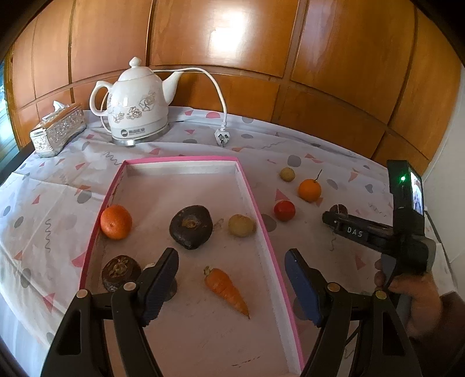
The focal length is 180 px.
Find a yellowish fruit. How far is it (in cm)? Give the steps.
Position in the image: (241, 225)
Opposite edges: (227, 225), (256, 225)
Size in pixels = 256 - 227 = 29 px
True size ≈ 3.2 cm
Depth = focal length * true size / size in pixels = 180 * 3.2 / 29 = 19.9 cm
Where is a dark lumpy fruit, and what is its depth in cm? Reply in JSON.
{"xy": [190, 226], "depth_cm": 17.8}
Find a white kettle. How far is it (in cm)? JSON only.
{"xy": [134, 104], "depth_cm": 27.9}
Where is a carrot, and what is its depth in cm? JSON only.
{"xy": [227, 290], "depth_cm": 14.7}
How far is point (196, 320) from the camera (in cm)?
13.4
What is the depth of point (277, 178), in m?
0.31
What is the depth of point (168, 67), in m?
0.36
